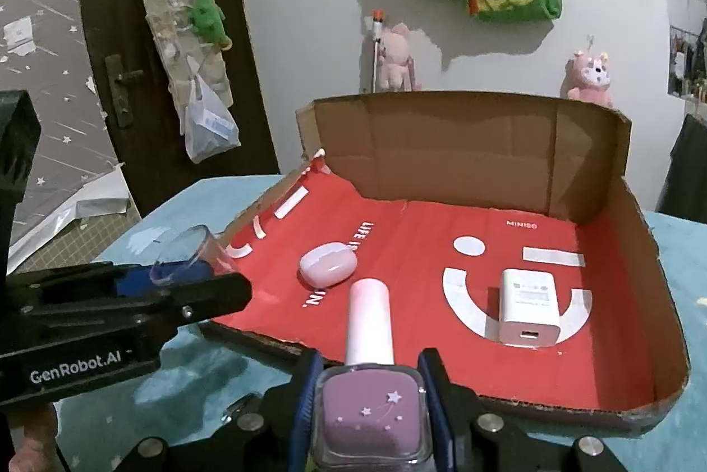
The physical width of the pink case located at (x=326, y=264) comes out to 5.5 cm.
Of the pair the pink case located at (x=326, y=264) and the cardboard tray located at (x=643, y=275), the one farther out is the pink case.
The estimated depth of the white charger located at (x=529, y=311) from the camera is 22.8 cm.
